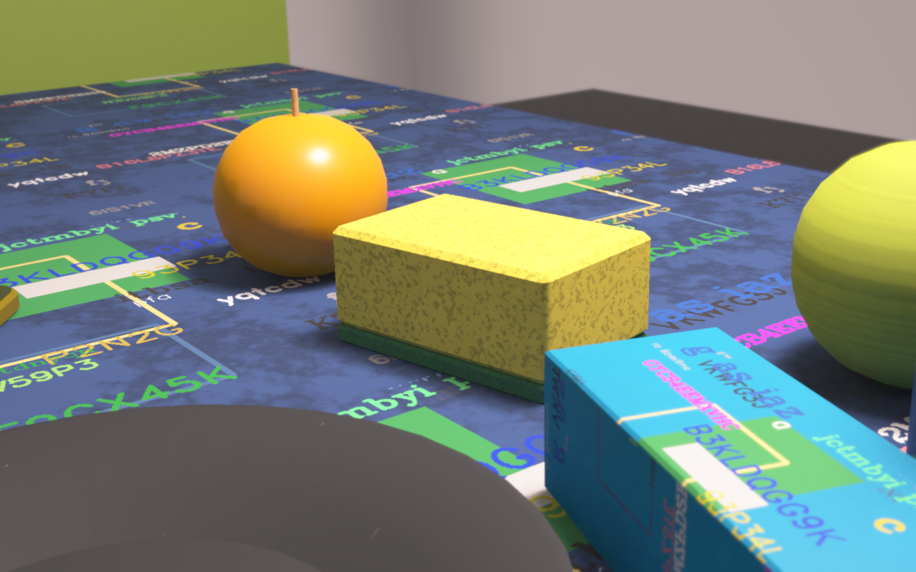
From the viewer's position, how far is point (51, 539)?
0.878 feet

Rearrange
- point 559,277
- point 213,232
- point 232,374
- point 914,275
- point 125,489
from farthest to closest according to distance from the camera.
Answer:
point 213,232
point 232,374
point 559,277
point 914,275
point 125,489

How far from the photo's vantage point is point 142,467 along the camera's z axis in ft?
0.935

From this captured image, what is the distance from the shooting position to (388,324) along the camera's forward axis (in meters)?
0.378

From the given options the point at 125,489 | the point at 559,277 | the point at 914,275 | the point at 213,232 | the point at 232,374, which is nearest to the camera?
the point at 125,489

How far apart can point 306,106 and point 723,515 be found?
2.146ft

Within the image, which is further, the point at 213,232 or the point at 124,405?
the point at 213,232

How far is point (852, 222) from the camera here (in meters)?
0.325

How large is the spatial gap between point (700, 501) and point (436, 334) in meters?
0.159

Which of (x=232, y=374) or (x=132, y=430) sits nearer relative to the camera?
(x=132, y=430)

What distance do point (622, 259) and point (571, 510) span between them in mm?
102

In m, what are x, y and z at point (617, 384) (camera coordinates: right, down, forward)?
(0.035, 0.022, 0.265)

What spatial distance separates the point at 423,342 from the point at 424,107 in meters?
0.463

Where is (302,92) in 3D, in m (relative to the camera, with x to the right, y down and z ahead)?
(-0.115, -0.143, 0.882)

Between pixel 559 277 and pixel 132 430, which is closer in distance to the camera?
pixel 132 430

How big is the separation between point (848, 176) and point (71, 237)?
0.337m

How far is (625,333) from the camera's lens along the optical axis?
36.9cm

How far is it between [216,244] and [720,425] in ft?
1.024

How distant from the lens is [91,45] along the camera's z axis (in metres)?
0.936

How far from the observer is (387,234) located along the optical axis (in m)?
0.375

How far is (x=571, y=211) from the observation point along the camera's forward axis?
0.547m

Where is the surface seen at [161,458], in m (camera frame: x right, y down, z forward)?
(-0.071, 0.042, 0.287)

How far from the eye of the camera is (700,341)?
0.288 metres
